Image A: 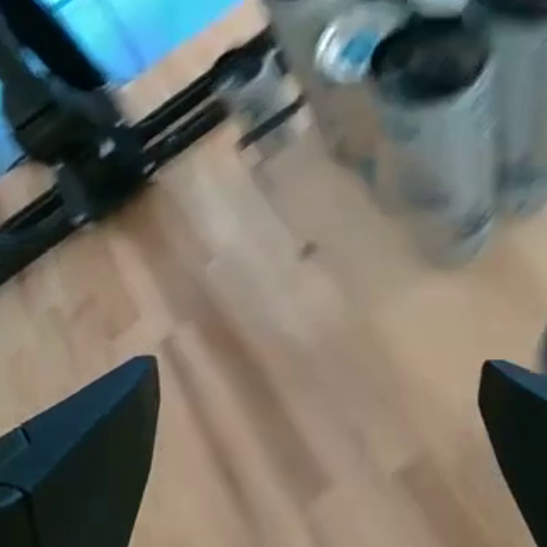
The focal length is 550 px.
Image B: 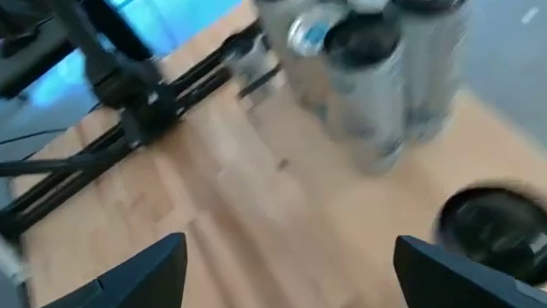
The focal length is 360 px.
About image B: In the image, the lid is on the right.
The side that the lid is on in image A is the right.
